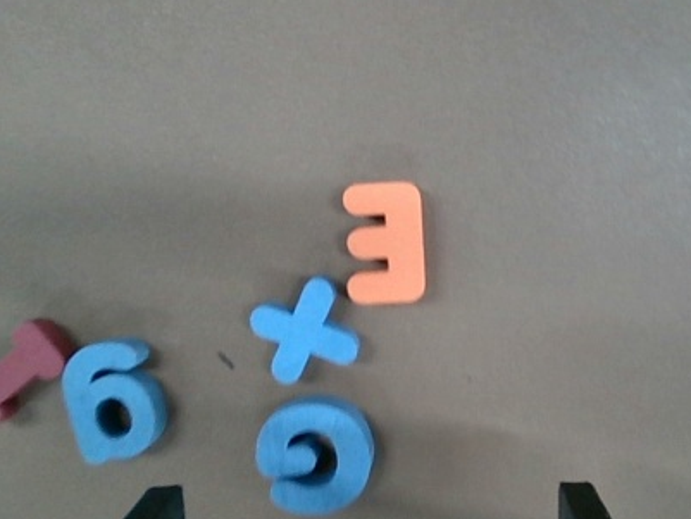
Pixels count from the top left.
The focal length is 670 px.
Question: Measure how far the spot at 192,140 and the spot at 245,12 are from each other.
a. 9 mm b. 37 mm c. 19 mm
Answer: b. 37 mm

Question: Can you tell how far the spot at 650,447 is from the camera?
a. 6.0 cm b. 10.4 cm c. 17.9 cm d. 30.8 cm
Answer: c. 17.9 cm

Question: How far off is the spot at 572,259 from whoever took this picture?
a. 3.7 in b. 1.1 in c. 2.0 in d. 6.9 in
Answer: d. 6.9 in

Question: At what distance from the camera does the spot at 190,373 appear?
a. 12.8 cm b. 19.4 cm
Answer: b. 19.4 cm

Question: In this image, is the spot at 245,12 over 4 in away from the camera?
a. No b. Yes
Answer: b. Yes

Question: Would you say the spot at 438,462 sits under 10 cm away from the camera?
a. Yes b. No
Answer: b. No

